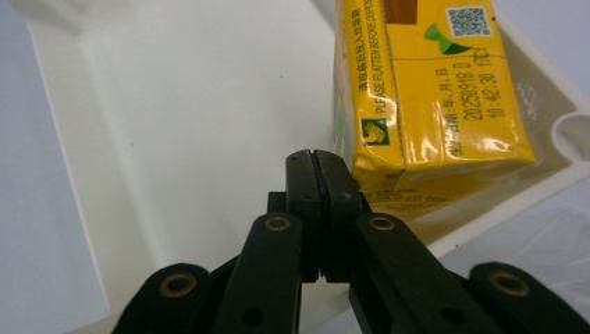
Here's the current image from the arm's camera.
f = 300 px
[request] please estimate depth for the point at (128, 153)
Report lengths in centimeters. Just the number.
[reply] 20.1
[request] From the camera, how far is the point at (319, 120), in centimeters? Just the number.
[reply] 18.9
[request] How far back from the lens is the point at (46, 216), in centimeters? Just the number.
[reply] 19.9
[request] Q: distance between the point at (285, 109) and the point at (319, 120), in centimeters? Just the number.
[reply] 2.3
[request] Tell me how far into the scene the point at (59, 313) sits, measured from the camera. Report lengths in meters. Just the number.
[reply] 0.179
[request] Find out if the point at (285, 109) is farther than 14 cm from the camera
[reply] yes
